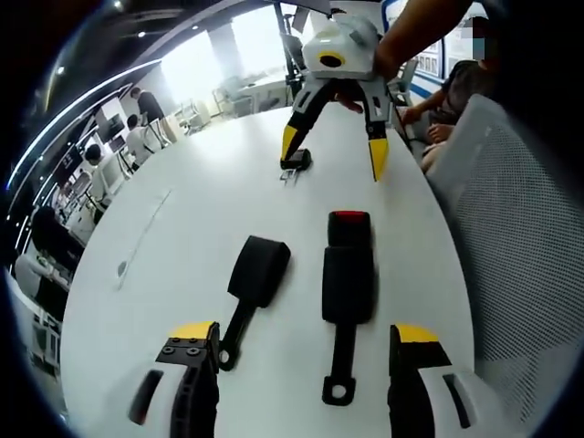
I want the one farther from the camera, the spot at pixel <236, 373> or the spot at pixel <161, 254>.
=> spot at pixel <161, 254>
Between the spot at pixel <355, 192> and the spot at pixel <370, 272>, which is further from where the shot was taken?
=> spot at pixel <355, 192>
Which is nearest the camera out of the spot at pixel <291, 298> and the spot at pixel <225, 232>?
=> spot at pixel <291, 298>
